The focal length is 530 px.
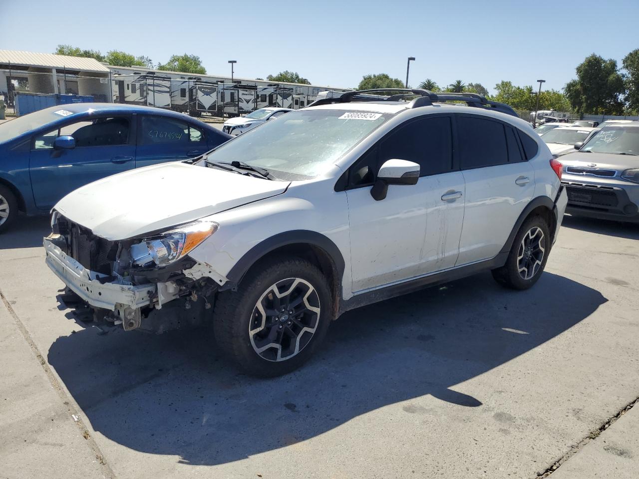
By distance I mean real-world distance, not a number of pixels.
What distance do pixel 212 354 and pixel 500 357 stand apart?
6.98 ft

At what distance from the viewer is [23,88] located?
50375mm

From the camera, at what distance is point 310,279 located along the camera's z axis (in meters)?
3.48

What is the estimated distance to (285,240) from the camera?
3287mm

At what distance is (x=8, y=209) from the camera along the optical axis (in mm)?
6348

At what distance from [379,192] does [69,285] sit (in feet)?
7.05

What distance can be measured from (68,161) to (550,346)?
5750 millimetres

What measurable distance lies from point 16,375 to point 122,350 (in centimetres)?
67

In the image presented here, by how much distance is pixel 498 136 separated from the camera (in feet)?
16.1

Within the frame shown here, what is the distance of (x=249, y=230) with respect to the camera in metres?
3.16

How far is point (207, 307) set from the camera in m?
3.22

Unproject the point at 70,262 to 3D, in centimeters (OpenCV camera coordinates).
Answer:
(-160, 15, 342)

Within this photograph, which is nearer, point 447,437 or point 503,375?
point 447,437

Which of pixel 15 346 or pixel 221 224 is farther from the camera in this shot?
pixel 15 346

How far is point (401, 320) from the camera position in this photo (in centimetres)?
459

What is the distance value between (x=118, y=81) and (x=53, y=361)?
4038 centimetres

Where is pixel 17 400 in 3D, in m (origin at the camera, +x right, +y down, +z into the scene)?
(-1.76, 0.94, 3.10)

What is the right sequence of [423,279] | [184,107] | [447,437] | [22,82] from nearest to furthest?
[447,437] < [423,279] < [184,107] < [22,82]

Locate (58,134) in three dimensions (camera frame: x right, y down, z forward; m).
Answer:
(-3.25, -1.31, 6.60)

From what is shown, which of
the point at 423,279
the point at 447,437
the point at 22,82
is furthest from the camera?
the point at 22,82

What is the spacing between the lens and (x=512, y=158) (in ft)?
16.4

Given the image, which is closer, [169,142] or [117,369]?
[117,369]

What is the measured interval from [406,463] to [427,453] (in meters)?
0.15
